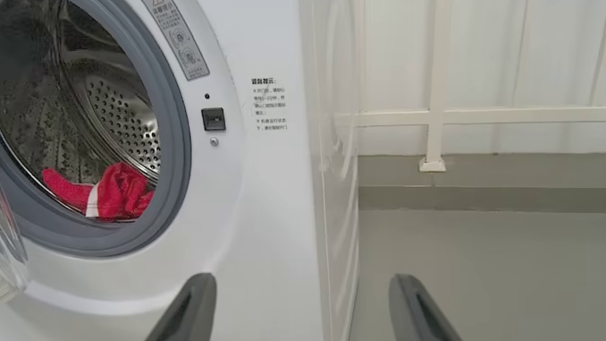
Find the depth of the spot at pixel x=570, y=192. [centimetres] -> 117.4 centimetres or so.
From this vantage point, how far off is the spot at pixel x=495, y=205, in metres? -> Roughly 1.227 metres.
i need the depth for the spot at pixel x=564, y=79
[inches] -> That's 49.6 inches.
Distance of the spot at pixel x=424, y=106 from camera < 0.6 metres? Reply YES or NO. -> NO
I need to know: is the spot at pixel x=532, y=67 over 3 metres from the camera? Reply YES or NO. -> NO
